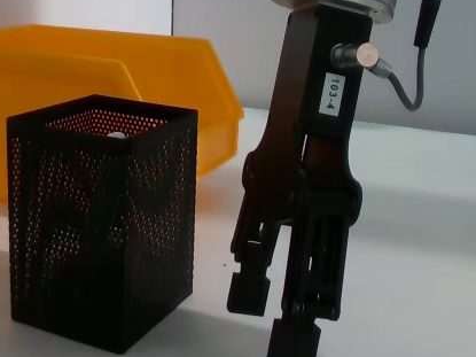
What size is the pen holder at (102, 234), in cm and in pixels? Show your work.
Physical size ~ 13.8 cm
Opposite edges: (96, 346), (103, 96)
Size in the image = sqrt((103 - 96)**2 + (346 - 96)**2) = 250 px
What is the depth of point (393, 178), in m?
0.625
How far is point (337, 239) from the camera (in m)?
0.309
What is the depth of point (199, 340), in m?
0.359
